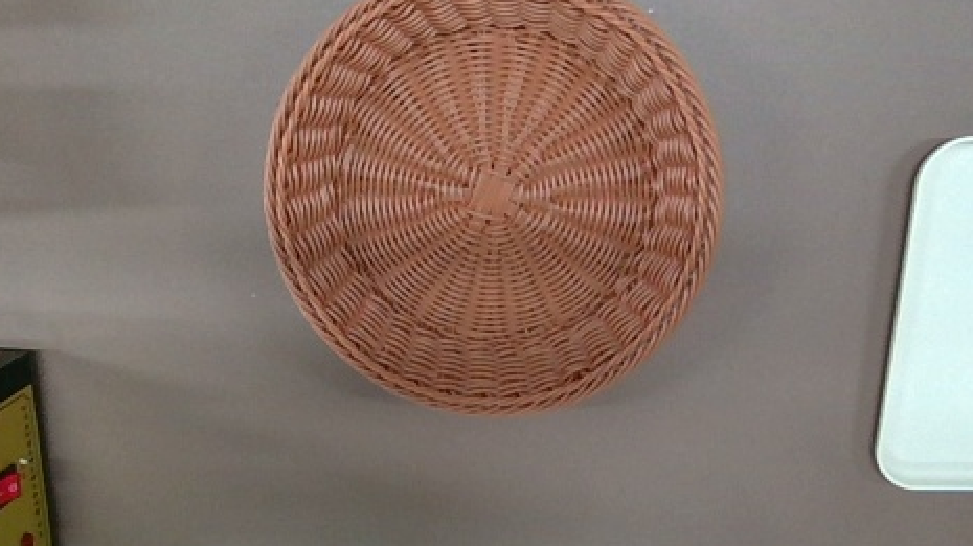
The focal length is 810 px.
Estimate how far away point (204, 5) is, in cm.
54.5
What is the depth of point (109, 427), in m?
0.633
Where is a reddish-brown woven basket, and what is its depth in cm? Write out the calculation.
Location: (494, 176)
Edges: (333, 26), (654, 347)
Apparent size = sqrt((654 - 333)^2 + (347 - 26)^2) = 454 px
Physical size ≈ 28.9 cm
Distance = focal length * physical size / apparent size = 810 * 28.9 / 454 = 51.6 cm
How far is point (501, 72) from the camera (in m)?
0.535
